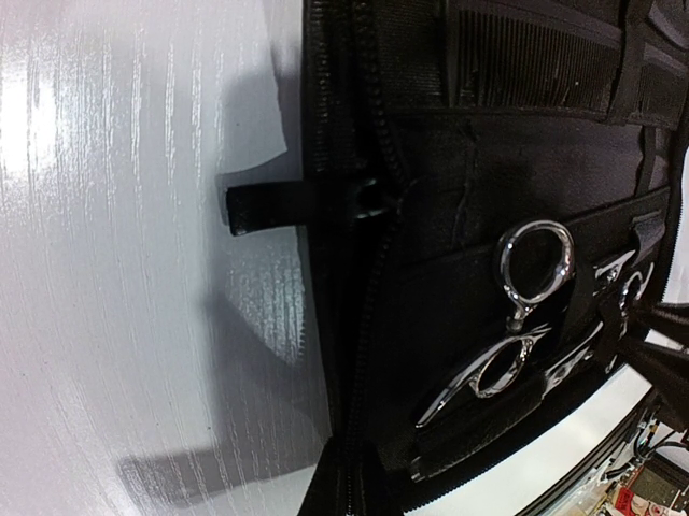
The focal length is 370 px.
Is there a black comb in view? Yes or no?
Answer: Yes
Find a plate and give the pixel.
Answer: No plate in view
